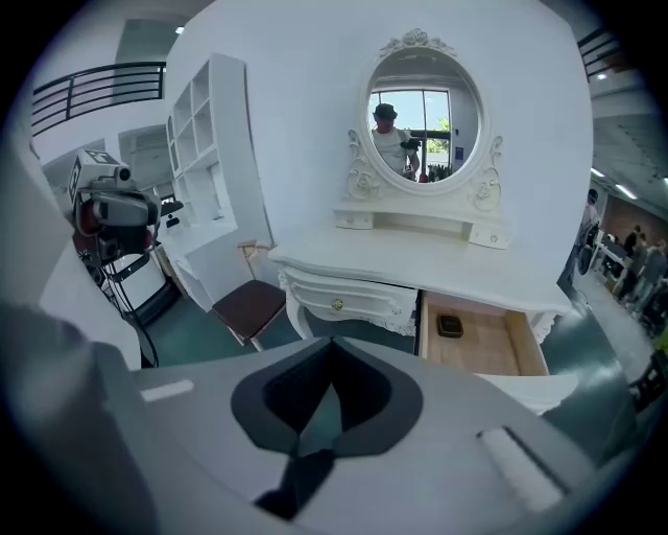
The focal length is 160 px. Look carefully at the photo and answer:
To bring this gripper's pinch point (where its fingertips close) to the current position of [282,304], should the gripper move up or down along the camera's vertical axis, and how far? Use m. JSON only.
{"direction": "down", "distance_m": 0.163}

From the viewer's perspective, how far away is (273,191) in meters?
0.98

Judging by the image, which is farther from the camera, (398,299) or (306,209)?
(306,209)

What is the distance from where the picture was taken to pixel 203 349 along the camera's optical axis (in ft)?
3.42

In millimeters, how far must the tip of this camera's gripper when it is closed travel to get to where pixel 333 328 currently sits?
1110

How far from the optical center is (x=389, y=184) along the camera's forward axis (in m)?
0.62

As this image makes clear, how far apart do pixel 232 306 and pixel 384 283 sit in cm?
87.3

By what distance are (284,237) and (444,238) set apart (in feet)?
3.32

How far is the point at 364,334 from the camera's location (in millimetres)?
1066

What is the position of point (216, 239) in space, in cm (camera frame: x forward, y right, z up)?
(81.7, -71.0, 15.4)

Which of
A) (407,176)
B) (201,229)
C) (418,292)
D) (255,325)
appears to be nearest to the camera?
(418,292)

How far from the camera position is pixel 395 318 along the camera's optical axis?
41.0cm

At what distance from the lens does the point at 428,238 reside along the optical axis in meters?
0.54

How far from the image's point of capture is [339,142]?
629mm

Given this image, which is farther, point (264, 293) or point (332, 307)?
point (264, 293)

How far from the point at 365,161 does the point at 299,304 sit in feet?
2.27

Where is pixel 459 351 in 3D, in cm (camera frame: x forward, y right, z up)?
(30.2, 31.1, -21.4)

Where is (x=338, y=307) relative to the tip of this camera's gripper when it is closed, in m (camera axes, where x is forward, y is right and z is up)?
(0.348, 0.020, -0.071)

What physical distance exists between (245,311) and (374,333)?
85.4 cm

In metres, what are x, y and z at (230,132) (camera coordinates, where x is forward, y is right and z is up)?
(0.701, -0.651, 0.833)

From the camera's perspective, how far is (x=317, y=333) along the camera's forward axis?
1.11 meters

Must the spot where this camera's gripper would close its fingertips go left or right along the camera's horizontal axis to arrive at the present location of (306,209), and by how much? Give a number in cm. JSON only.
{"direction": "left", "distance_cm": 16.3}

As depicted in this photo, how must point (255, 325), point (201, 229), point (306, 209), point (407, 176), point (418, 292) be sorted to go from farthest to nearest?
1. point (201, 229)
2. point (306, 209)
3. point (255, 325)
4. point (407, 176)
5. point (418, 292)

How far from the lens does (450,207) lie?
0.55m

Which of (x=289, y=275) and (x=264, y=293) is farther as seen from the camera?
(x=264, y=293)

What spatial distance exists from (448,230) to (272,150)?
106.7cm

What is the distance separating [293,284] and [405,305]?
335 millimetres
